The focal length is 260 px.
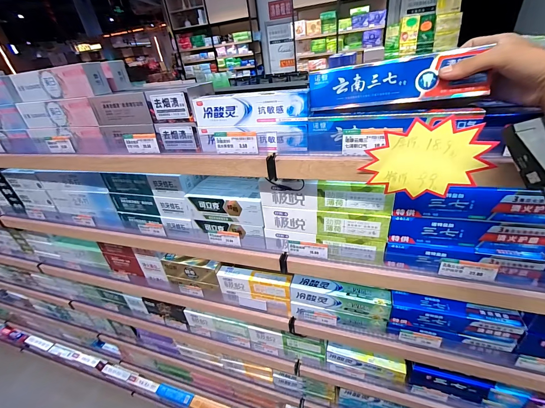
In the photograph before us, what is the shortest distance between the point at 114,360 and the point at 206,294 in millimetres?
1234

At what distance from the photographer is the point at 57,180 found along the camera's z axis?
689mm

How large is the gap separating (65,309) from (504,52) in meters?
1.691

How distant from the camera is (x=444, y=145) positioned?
33.0 cm

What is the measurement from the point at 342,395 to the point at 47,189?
1.110 meters

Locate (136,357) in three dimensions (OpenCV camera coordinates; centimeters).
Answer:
(-68.7, 77.5, 129.7)

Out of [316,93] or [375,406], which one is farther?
[375,406]

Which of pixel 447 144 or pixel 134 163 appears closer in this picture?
pixel 447 144

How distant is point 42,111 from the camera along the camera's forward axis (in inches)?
22.46

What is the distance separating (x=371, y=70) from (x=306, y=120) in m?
0.110

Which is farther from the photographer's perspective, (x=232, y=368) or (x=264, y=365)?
(x=232, y=368)

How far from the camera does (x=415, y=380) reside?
67.5 centimetres

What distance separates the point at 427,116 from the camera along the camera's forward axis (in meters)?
0.344

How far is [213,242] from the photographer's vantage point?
60.3cm

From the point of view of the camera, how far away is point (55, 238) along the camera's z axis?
88.5 centimetres

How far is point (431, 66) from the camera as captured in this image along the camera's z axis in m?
0.328

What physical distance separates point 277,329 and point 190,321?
1.045ft

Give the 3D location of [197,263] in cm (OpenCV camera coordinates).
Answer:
(-20.6, 16.4, 70.4)

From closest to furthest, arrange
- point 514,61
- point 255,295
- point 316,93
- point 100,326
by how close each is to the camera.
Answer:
point 514,61, point 316,93, point 255,295, point 100,326

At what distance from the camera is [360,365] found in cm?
70.9

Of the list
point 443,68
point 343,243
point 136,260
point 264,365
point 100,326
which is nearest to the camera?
point 443,68

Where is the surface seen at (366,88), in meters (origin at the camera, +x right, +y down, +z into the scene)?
(0.134, -0.163, 0.362)

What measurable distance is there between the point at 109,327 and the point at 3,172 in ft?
2.607
